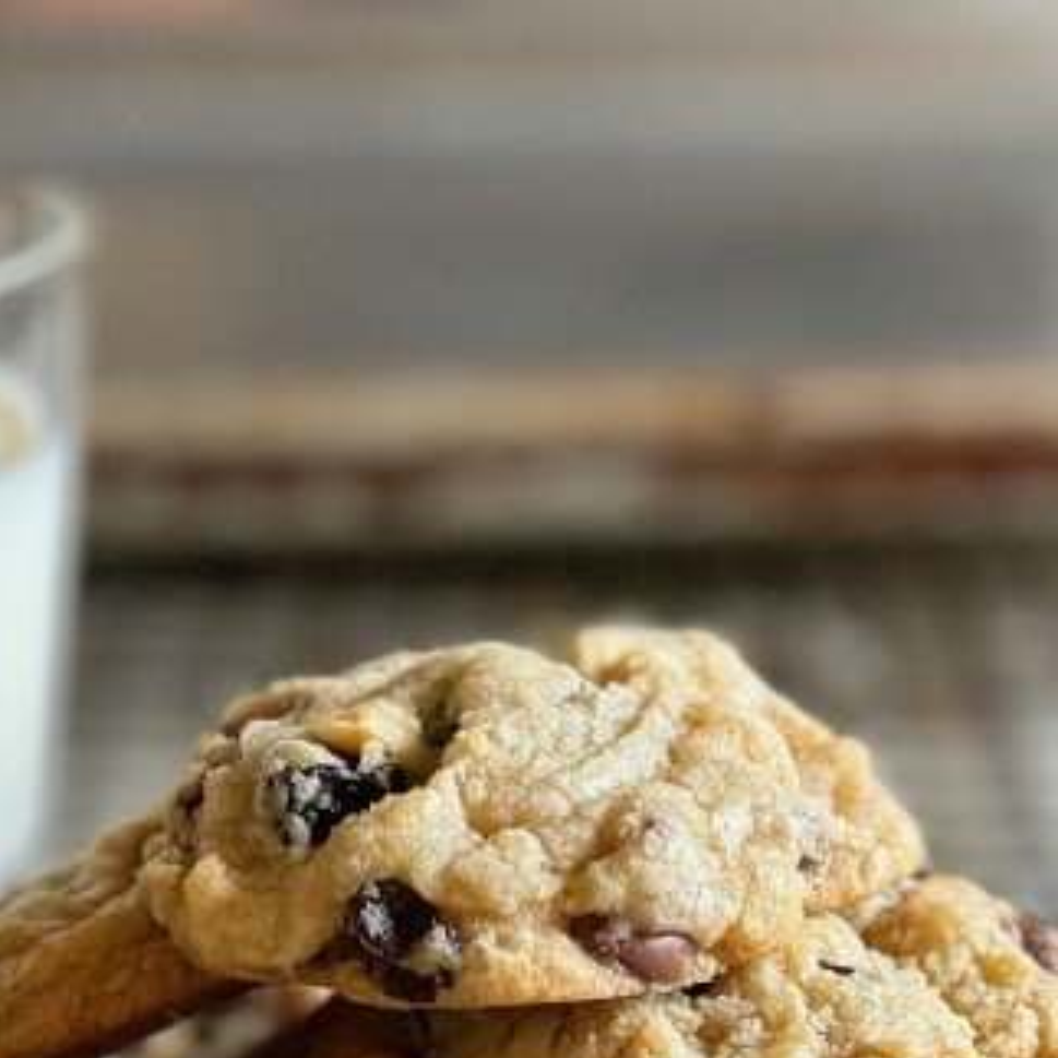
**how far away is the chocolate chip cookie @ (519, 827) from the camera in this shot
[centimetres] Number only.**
32.5

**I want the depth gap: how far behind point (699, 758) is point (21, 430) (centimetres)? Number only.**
11.2

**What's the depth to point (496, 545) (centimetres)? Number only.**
58.6

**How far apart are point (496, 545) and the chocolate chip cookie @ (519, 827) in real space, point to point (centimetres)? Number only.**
26.5

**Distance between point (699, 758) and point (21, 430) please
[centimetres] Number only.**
13.3

